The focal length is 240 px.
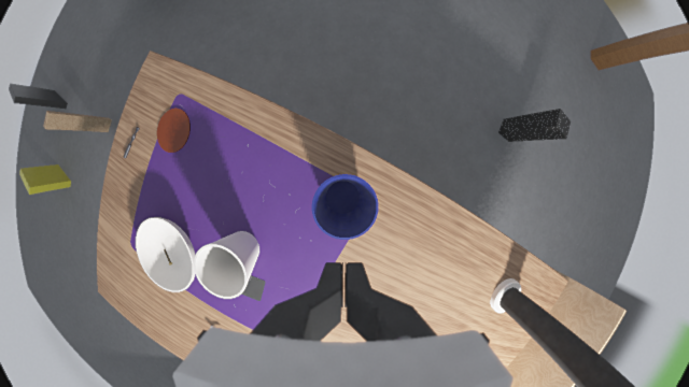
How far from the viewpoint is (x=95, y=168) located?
1.17 m

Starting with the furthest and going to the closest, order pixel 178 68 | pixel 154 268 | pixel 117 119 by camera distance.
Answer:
pixel 117 119 > pixel 154 268 > pixel 178 68

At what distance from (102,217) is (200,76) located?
17.99 inches

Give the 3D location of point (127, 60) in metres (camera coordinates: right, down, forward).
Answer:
(-1.650, -1.011, 1.070)

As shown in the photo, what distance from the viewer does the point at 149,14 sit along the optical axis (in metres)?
1.02

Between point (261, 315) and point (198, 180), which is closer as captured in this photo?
point (198, 180)

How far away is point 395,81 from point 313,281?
1169mm

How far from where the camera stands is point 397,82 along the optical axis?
1217mm

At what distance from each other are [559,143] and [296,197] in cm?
203.7

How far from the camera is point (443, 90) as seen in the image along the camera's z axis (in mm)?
1233

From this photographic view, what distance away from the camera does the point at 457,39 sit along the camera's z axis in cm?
118.6

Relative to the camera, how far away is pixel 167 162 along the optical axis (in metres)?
0.39

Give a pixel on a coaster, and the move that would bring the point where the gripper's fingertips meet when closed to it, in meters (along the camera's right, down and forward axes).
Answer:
(173, 130), offset (-0.336, -0.174, 0.243)

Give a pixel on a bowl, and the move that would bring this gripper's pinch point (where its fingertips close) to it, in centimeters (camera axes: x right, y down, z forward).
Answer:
[157,259], offset (-41.1, 9.6, 26.6)

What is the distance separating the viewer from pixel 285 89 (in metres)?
1.20

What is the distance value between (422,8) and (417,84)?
0.58 meters

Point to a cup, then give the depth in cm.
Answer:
(345, 206), 41.2 cm

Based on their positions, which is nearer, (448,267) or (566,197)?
(448,267)

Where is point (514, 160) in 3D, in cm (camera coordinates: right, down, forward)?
(113.9, -22.1, 131.4)

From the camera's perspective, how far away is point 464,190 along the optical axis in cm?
132.3
